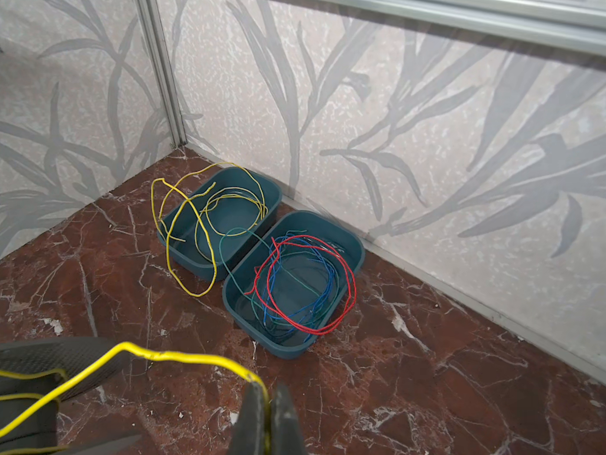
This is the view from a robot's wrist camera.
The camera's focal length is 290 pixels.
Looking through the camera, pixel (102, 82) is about 0.600 m away.
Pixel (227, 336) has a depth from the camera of 0.469 m.
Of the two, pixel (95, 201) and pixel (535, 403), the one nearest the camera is pixel (535, 403).
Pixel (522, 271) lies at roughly 0.513 m from the camera.
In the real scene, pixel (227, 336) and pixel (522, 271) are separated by 0.479 m, point to point.
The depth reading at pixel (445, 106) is 0.438 m.
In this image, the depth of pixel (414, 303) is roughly 0.548 m.
